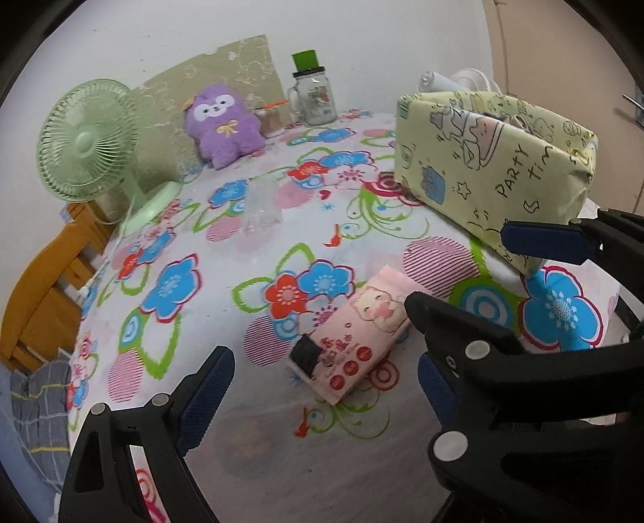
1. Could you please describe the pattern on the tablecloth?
It has a colourful print of flowers, green swirls and striped circles on a white background.
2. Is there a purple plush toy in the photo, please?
Yes, there is a purple plush toy towards the back of the table.
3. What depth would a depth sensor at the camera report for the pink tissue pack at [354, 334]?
139 millimeters
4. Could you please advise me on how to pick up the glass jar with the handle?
Please grip it gently but firmly around its body and keep it upright, as glass can break if dropped.
